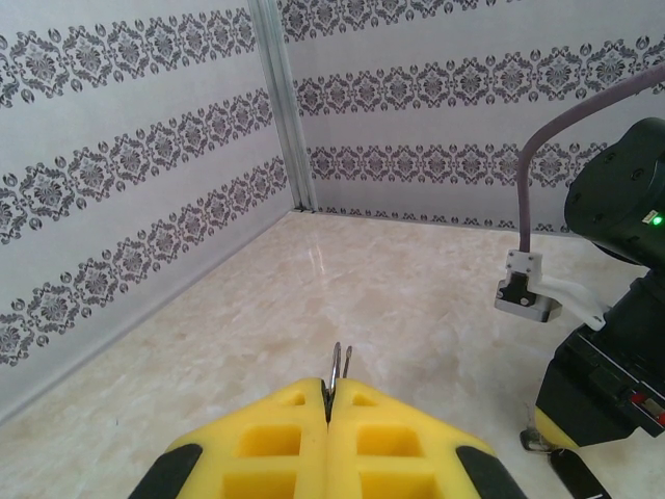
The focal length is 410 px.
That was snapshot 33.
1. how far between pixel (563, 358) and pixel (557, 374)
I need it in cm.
I'd say 1.2 centimetres.
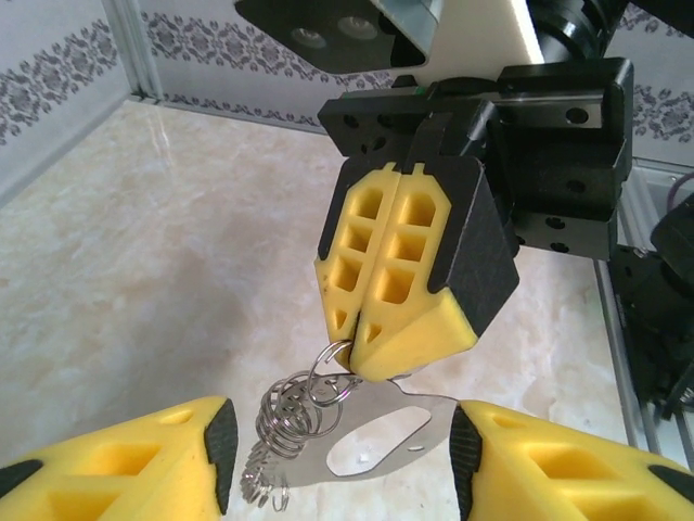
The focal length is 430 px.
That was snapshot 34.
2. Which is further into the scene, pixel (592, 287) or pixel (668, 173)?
Pixel (668, 173) is the farther one.
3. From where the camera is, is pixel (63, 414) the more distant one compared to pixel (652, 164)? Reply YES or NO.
NO
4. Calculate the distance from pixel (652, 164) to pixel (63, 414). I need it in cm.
I'd say 79.3 centimetres.
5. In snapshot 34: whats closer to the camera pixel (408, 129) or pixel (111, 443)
It looks like pixel (111, 443) is nearer.
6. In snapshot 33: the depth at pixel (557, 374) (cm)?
The camera is 27.6 centimetres from pixel (557, 374).
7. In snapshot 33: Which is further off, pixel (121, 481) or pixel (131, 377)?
Pixel (131, 377) is farther.
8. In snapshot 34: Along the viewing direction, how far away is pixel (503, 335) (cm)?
I'd estimate 42.2 centimetres.
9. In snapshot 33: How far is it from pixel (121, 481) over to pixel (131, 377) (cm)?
Around 14.0 centimetres, point to point.
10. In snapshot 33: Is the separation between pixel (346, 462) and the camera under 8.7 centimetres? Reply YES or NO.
YES
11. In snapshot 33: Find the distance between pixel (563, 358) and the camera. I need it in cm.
Roughly 27.5 centimetres from the viewpoint.
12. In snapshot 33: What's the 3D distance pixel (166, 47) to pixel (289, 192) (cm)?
36.7 centimetres or so.
